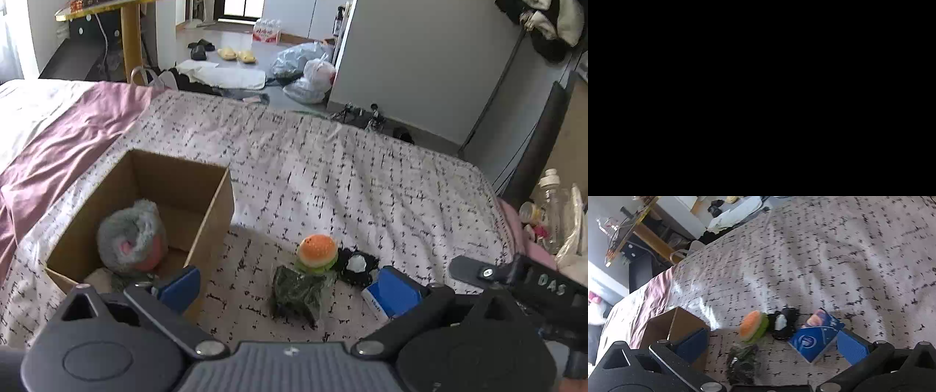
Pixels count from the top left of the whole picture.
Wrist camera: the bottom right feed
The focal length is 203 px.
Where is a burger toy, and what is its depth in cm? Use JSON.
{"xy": [753, 327], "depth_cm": 31.8}
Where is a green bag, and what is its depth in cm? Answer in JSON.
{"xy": [742, 361], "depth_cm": 29.0}
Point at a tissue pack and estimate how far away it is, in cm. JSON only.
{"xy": [816, 338], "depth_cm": 25.9}
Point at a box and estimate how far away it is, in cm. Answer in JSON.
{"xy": [675, 327], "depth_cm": 33.9}
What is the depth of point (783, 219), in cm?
49.7
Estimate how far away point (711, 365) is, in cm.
36.0
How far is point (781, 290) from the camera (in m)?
0.372
